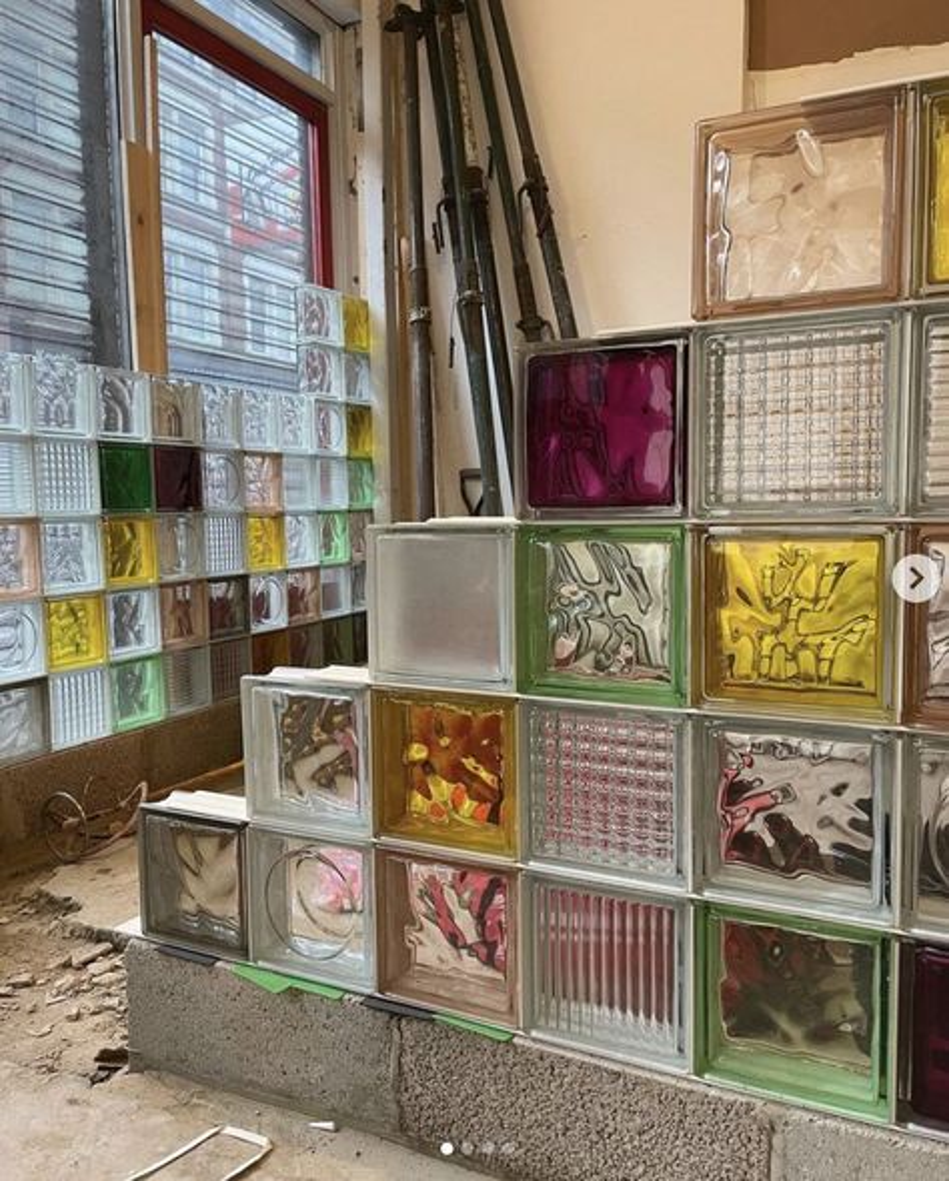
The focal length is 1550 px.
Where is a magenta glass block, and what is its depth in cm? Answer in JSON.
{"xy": [603, 429], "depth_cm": 166.5}
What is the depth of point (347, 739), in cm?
184.4
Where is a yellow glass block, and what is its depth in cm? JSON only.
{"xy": [795, 621], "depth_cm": 158.0}
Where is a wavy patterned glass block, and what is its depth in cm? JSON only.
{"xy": [797, 1009], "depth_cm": 162.0}
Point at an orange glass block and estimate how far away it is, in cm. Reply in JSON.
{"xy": [447, 769], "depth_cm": 179.6}
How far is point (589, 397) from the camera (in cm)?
167.1
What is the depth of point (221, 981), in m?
1.947
